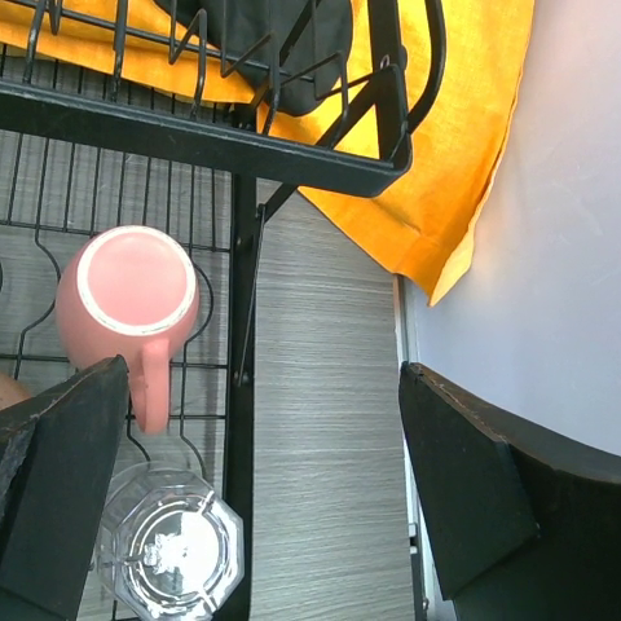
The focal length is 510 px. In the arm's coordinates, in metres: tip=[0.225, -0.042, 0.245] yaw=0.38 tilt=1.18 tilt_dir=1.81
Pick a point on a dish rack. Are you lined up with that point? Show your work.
Dish rack: at (115, 123)
Going straight down, the gripper lands at: (175, 411)
Error right in the picture ~ -0.048 m
Error up in the picture ~ 0.060 m
Picture right, in the arm's axes = (cos(yaw), sin(yaw)) = (cos(0.38), sin(0.38)) = (0.929, 0.371)
Picture up, in the arm's axes = (-sin(yaw), cos(yaw)) = (-0.371, 0.929)
Move = error right * picture right + error up * picture up = -0.048 * (0.929, 0.371) + 0.060 * (-0.371, 0.929) = (-0.067, 0.038) m
Target = tip + move = (0.225, -0.042) + (-0.067, 0.038) = (0.158, -0.004) m
Length of the move = sqrt((-0.067)**2 + 0.038**2) = 0.077 m
Lined up (within 0.02 m)? 0.077 >= 0.02, so no
